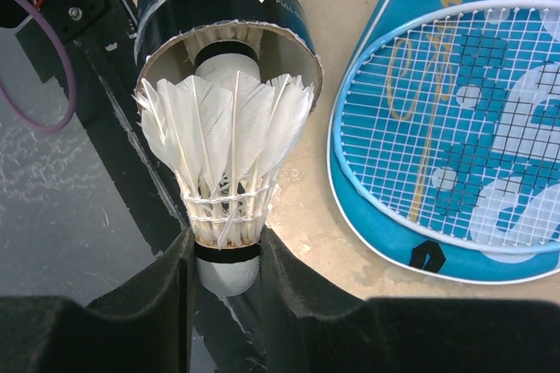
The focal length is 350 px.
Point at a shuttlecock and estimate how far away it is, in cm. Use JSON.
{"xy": [222, 120], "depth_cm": 11.1}
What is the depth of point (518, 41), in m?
0.27
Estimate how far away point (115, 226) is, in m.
0.40
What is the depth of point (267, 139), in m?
0.12
